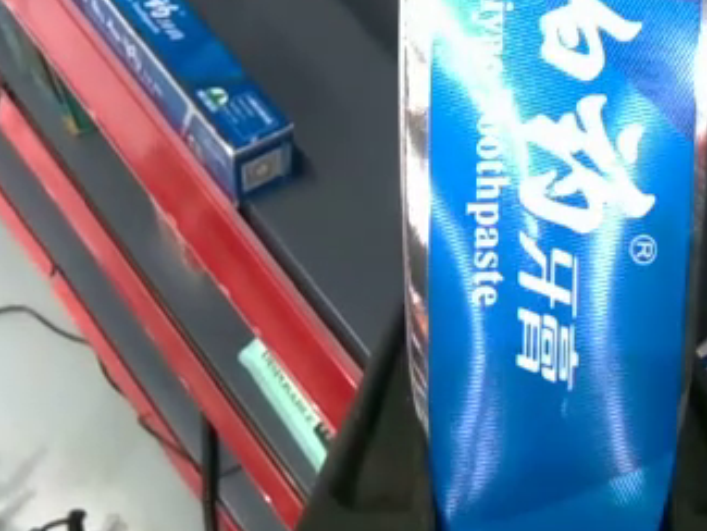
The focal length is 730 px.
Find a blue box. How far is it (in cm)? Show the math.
Position in the image: (175, 53)
Opposite edges: (136, 73), (201, 22)
Span in the image = √((201 − 136)² + (73 − 22)²) = 83 px
Physical span ≈ 4.3 cm
Depth = focal length × physical span ÷ span in the image = 730 × 4.3 ÷ 83 = 37.8 cm
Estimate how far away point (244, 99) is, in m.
0.355
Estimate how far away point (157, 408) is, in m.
1.067
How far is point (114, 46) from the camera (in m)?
0.393
